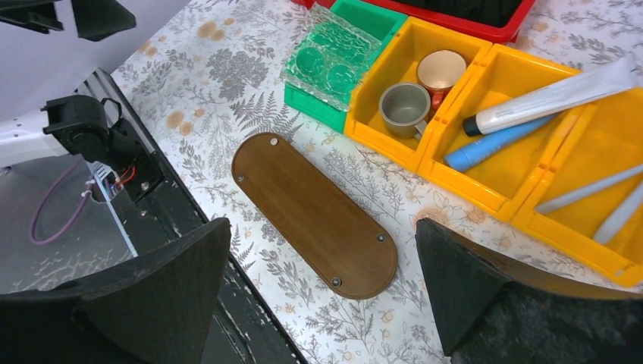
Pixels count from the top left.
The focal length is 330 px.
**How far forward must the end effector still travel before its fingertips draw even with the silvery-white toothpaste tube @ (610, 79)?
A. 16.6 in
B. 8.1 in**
B. 8.1 in

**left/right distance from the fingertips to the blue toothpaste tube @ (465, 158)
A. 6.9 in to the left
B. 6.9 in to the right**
B. 6.9 in to the right

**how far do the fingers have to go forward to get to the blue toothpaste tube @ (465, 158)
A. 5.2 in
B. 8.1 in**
B. 8.1 in

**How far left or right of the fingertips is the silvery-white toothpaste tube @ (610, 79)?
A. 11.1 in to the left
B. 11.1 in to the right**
B. 11.1 in to the right

